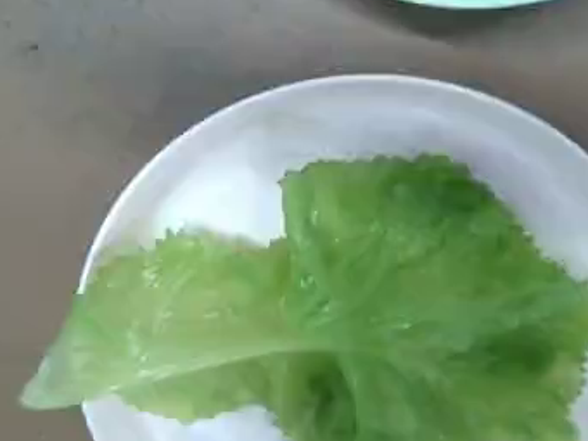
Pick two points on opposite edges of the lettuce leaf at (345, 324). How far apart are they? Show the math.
True size: about 13.9 cm
Edge pixels: (153, 248), (569, 414)
Size in pixels = sqrt((569 - 153)^2 + (414 - 248)^2) = 448 px
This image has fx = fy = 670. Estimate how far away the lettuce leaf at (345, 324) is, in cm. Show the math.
Depth = focal length * true size / size in pixels = 670 * 13.9 / 448 = 20.8 cm
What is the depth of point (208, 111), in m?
0.199
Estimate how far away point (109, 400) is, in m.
0.213
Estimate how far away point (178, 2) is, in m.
0.189
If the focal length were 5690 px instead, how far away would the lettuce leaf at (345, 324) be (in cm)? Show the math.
Depth = focal length * true size / size in pixels = 5690 * 13.9 / 448 = 176.5 cm
